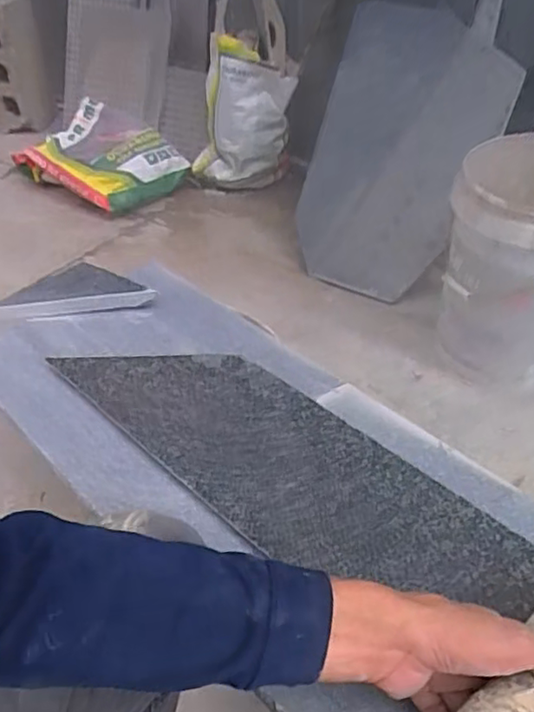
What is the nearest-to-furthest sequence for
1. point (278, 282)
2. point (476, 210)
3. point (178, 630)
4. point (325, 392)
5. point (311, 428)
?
point (178, 630) < point (311, 428) < point (325, 392) < point (476, 210) < point (278, 282)

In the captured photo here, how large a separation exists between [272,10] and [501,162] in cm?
83.2

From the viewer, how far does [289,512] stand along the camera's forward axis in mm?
574

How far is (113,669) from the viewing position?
0.32 metres

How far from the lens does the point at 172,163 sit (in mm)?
1990

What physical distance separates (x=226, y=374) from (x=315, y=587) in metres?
0.40

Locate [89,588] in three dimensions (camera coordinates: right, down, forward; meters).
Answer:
(-0.094, 0.123, 0.313)

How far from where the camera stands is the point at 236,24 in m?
1.97

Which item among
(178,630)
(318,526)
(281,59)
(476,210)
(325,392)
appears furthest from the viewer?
(281,59)

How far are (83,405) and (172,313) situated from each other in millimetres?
225

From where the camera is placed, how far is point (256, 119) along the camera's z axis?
6.395 ft

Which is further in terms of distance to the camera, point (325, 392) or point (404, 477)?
point (325, 392)

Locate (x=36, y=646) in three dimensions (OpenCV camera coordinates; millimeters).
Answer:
(-121, 153, 306)

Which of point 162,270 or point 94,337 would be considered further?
point 162,270

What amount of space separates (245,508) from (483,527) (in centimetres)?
21.9

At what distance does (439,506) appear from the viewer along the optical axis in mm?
576

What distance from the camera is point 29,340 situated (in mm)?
817

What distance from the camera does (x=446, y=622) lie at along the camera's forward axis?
35.0cm

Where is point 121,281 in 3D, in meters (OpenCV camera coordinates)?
(-0.206, -0.101, 0.897)

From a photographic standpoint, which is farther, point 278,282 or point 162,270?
point 278,282

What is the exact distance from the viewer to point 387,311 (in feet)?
4.89

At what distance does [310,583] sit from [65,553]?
14.4 centimetres

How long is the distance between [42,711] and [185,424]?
1.128 ft
